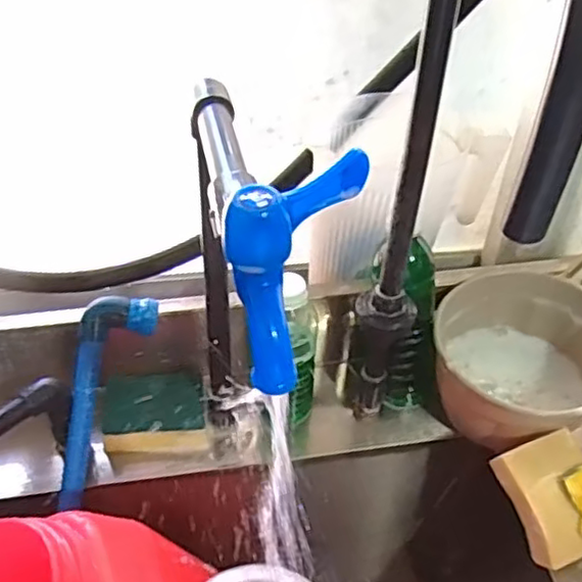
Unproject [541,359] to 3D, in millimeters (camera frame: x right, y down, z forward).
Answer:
(265, 73, 716)

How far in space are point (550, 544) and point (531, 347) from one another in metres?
0.23

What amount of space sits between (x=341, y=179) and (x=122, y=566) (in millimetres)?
323

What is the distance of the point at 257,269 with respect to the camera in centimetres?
28.7

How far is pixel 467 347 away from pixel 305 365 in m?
0.19

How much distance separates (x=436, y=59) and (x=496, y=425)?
33.7cm

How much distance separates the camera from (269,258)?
0.939 feet

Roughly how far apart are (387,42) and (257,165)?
0.572 ft

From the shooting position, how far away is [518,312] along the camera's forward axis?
0.72 m

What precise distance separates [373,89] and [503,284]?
237 millimetres

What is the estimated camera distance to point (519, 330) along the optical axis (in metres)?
0.74

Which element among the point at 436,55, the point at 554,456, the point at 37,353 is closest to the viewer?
the point at 436,55

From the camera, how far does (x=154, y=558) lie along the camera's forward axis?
1.593 feet

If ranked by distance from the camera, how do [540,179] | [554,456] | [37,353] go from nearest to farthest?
1. [540,179]
2. [554,456]
3. [37,353]

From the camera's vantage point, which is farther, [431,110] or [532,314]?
[532,314]

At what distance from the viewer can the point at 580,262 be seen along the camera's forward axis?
27.95 inches

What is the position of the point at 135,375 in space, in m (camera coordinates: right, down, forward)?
(-0.162, 0.087, 0.696)

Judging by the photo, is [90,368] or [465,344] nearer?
[90,368]

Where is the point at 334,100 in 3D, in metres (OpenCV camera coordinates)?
(0.044, -0.192, 0.683)

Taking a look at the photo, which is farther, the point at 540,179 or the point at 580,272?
the point at 580,272

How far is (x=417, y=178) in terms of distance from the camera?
0.50 metres

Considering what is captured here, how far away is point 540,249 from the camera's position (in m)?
0.82

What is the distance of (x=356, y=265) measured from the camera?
70.2cm
